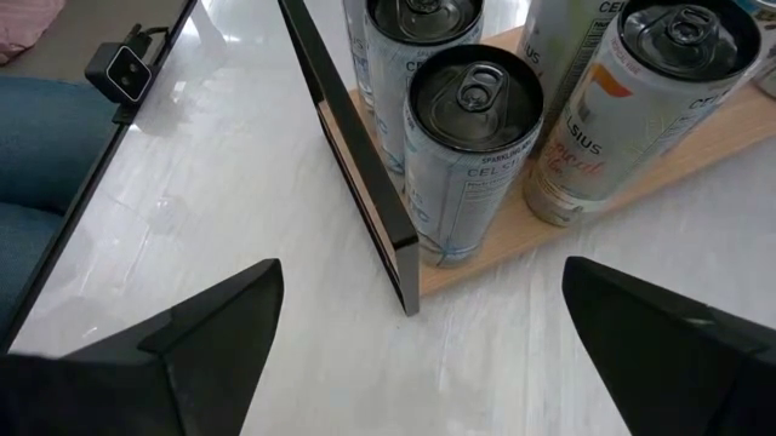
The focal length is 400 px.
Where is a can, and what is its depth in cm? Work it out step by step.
Location: (475, 98)
Edges: (406, 155), (526, 155)
Span in pixels = 526 − 406 = 120 px
True span ≈ 5.0 cm
Depth = focal length × true span ÷ span in pixels = 400 × 5.0 ÷ 120 = 16.7 cm
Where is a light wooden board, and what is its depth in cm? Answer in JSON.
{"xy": [742, 122], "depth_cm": 32.0}
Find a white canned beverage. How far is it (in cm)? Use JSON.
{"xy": [416, 28], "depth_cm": 17.6}
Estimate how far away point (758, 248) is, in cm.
32.3
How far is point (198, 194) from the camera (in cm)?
38.1
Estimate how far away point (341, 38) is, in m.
0.45
